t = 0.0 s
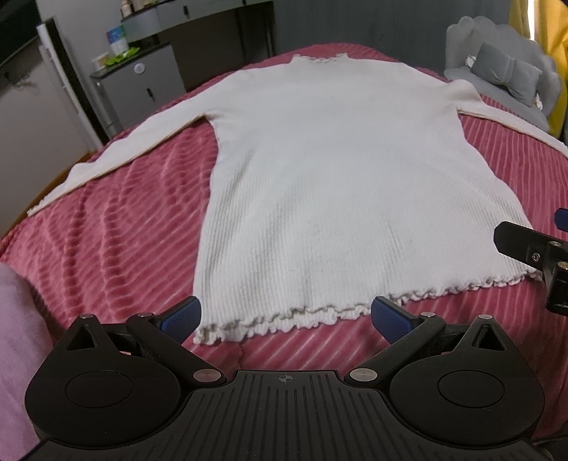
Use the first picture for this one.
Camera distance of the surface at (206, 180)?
Its depth is about 31.7 centimetres.
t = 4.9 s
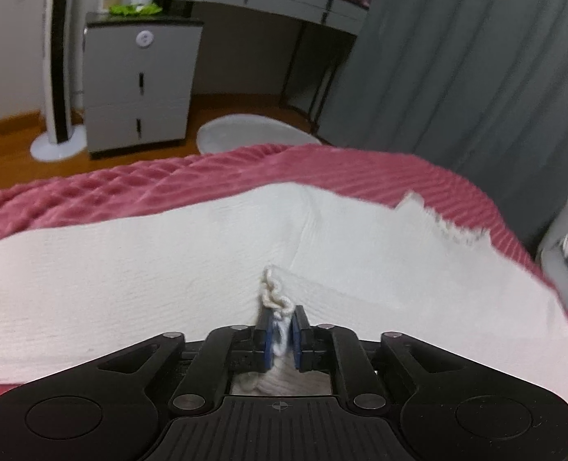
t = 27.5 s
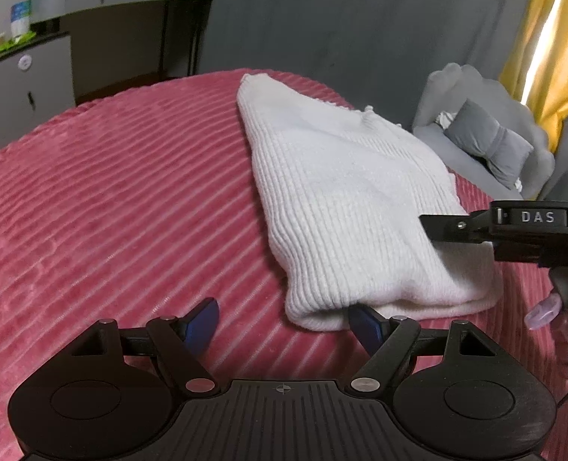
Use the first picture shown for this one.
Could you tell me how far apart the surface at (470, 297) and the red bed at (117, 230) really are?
The distance is about 40.2 centimetres.
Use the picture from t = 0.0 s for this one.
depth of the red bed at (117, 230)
The depth is 28.9 centimetres.
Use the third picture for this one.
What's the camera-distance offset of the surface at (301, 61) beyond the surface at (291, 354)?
Looks like 92.2 centimetres.
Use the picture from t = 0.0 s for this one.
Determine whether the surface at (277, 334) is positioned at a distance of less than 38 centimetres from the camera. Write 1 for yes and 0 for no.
1
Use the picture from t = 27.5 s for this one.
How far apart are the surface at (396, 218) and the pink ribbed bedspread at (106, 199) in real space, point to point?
I'd say 20.8 centimetres.
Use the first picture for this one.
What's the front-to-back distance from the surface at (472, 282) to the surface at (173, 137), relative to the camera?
Estimated 18.6 centimetres.
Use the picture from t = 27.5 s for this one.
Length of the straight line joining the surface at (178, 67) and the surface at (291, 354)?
approx 187.6 centimetres
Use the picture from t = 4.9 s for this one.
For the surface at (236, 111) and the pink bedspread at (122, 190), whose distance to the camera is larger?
Looks like the surface at (236, 111).
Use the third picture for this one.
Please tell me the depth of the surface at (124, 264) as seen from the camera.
Its depth is about 15.6 centimetres.
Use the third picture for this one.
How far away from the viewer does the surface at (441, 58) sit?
It's about 79.9 centimetres away.
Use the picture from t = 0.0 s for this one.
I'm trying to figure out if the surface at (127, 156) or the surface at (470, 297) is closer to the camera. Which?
Looks like the surface at (470, 297).
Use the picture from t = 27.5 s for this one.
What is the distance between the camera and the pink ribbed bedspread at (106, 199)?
The pink ribbed bedspread at (106, 199) sits about 18.5 centimetres away.
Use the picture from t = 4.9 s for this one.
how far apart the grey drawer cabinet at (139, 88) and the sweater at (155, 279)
Roughly 100.6 centimetres in a straight line.
